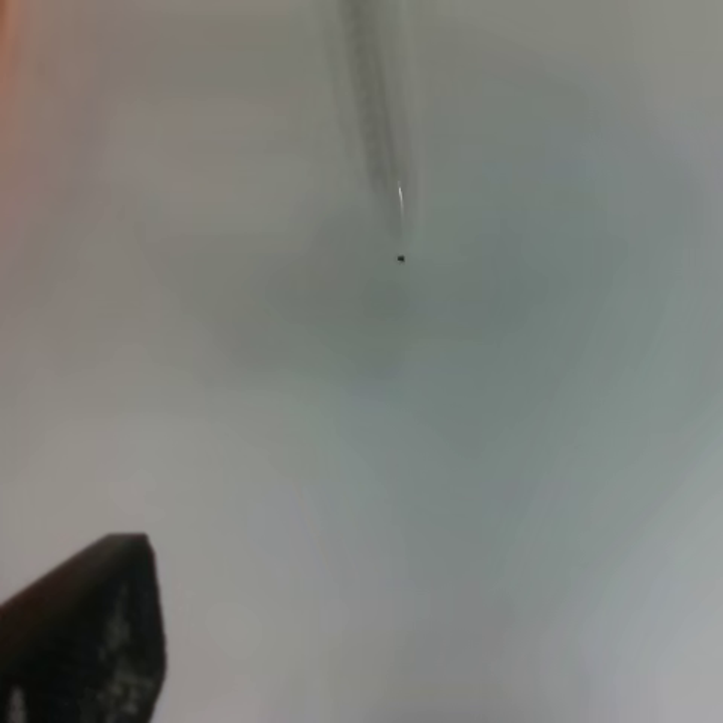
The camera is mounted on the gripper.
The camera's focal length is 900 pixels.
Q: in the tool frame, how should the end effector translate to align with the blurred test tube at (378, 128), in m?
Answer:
0.042 to the left and 0.025 up
